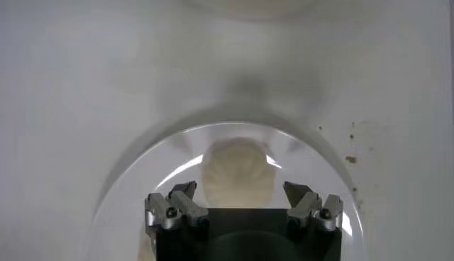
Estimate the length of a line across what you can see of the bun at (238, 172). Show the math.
True span ≈ 8.8 cm
Edge pixels: (201, 172), (276, 172)
Apparent span = 276 − 201 = 75 px
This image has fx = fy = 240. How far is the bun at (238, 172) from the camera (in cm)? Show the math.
Depth = focal length × true span ÷ apparent span = 240 × 8.8 ÷ 75 = 28.2 cm
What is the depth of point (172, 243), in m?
0.13
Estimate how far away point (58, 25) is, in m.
0.27
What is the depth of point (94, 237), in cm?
25.1
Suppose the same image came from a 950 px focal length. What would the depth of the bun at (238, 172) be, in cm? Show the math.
Depth = focal length × true span ÷ apparent span = 950 × 8.8 ÷ 75 = 111.5 cm
